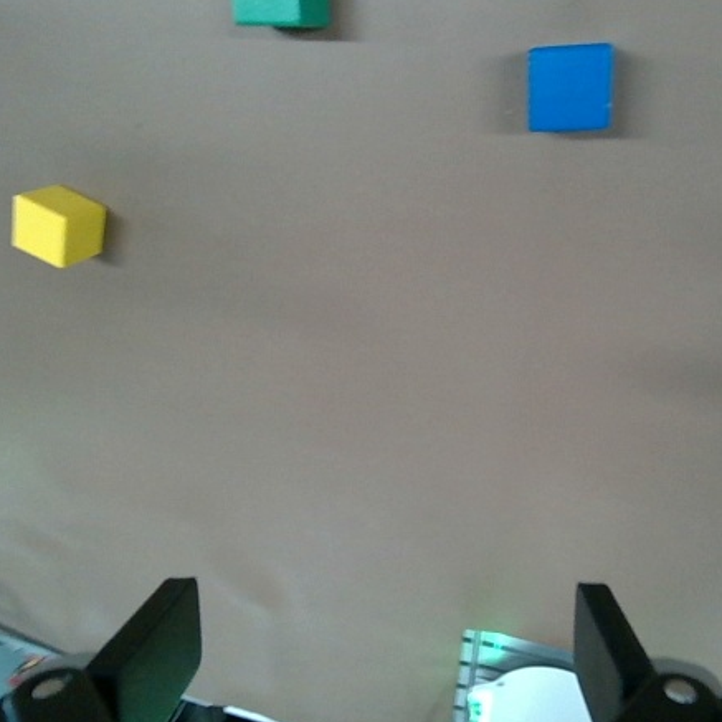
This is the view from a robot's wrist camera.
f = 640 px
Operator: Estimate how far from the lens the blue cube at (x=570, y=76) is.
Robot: Around 392 millimeters.
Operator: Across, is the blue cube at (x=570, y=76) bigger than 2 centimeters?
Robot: yes
